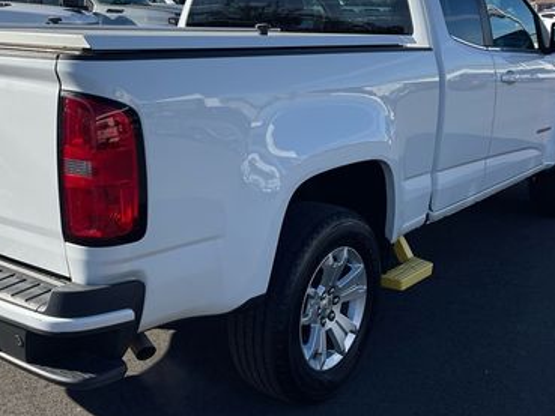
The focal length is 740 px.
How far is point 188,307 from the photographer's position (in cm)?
261

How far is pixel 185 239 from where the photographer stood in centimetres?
250

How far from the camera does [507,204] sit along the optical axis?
6.61m

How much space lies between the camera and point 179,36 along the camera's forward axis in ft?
8.23

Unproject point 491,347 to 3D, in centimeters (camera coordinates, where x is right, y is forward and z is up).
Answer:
(107, 387, -70)

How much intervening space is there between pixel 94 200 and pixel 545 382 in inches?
92.2

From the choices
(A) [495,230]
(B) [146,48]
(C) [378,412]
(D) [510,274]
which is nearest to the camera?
(B) [146,48]

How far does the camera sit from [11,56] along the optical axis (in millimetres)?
2330

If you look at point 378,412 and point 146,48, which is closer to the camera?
point 146,48

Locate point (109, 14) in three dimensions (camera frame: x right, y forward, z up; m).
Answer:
(-3.05, 13.07, 3.51)

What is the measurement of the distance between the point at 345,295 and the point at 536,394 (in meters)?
0.94

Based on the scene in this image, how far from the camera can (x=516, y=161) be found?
16.5ft

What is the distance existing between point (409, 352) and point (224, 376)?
954mm

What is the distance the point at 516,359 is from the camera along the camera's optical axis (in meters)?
3.75

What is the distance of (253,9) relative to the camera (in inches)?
182

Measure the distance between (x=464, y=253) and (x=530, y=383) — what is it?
185 cm

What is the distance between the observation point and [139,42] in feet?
7.51

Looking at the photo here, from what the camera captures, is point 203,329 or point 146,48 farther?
point 203,329

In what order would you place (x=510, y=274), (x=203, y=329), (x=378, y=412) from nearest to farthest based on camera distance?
(x=378, y=412) < (x=203, y=329) < (x=510, y=274)

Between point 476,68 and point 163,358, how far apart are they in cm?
234

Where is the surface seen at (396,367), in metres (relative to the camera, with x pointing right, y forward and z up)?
(0.57, 3.66, -0.76)

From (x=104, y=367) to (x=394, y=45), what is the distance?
6.91 ft

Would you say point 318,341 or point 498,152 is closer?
point 318,341
